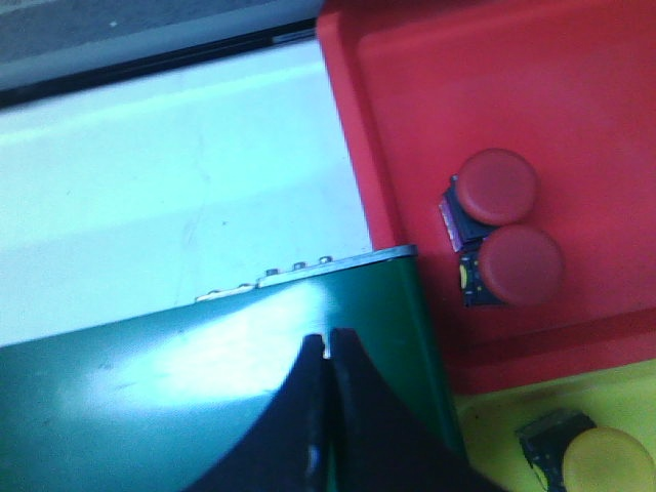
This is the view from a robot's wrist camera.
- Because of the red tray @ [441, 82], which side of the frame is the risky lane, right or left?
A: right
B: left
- A
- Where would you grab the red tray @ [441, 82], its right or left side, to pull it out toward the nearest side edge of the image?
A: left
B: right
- B
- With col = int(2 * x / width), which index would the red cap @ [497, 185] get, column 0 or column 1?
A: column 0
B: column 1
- B
